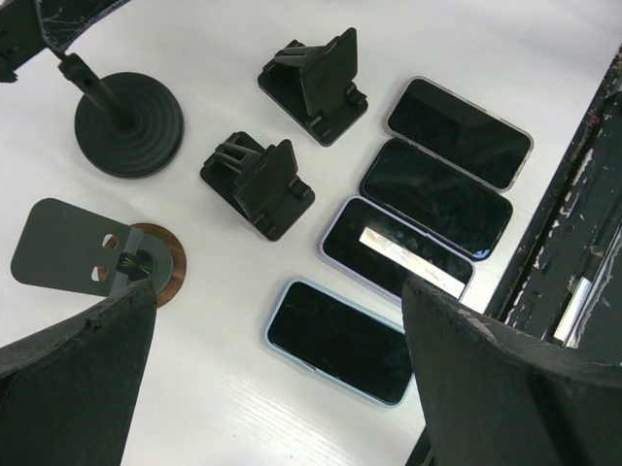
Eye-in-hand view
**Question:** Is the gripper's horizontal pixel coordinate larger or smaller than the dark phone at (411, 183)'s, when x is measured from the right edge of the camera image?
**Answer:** larger

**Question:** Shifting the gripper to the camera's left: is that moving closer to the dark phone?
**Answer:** no

